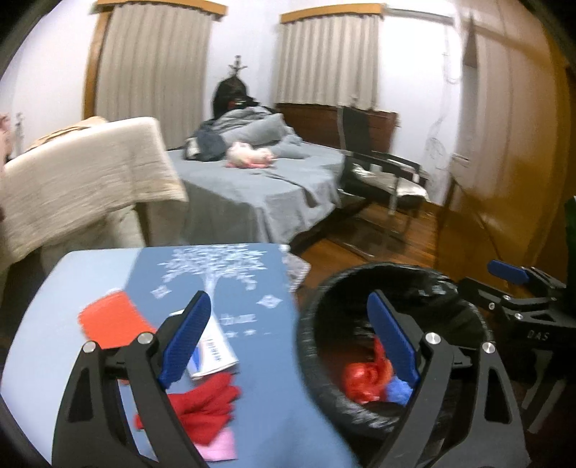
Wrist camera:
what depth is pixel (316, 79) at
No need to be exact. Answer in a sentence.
Its depth is about 2.4m.
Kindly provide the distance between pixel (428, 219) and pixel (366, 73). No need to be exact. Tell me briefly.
Close to 1.8m.
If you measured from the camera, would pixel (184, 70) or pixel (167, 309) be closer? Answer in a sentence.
That's pixel (167, 309).
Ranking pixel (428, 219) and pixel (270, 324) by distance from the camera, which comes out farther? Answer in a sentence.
I'd go with pixel (428, 219).
